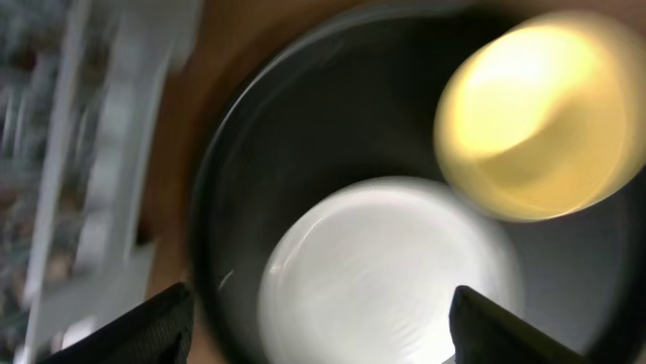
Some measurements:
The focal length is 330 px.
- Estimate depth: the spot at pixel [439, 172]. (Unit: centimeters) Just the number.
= 25.2
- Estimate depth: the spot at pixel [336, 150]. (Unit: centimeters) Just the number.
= 25.4
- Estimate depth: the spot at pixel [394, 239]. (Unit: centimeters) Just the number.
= 25.2
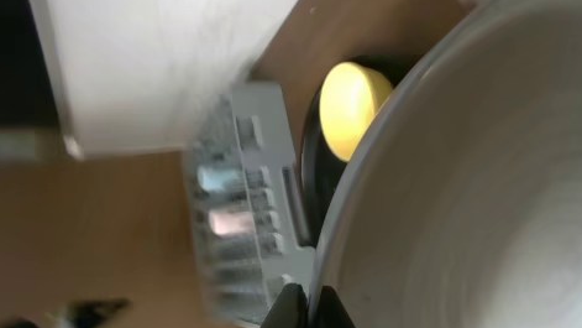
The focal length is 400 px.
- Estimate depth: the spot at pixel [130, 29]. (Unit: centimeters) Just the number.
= 66.2
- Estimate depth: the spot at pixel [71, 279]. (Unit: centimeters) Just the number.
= 107.9
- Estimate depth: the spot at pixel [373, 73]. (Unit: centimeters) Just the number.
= 47.8
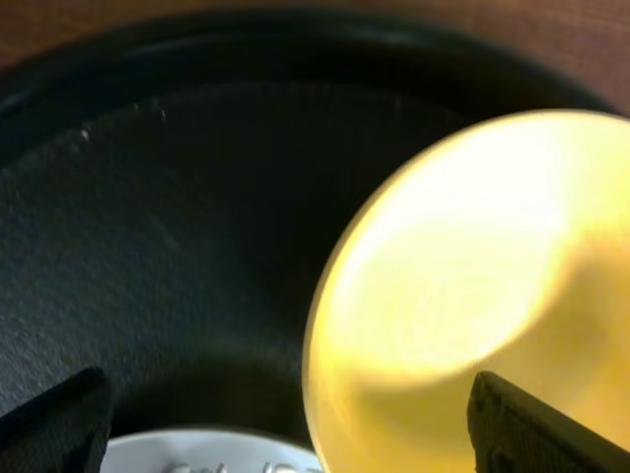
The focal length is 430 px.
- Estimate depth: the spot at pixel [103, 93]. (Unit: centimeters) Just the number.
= 12.8
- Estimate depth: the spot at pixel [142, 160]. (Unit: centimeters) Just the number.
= 13.9
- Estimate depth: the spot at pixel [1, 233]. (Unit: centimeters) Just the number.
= 13.5
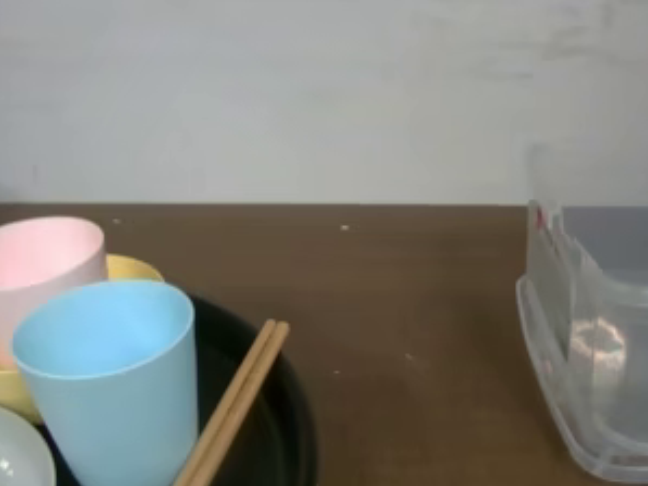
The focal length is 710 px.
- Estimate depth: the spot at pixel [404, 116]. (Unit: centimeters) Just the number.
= 59.2
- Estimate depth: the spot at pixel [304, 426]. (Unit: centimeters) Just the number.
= 33.8
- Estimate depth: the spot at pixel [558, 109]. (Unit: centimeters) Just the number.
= 57.3
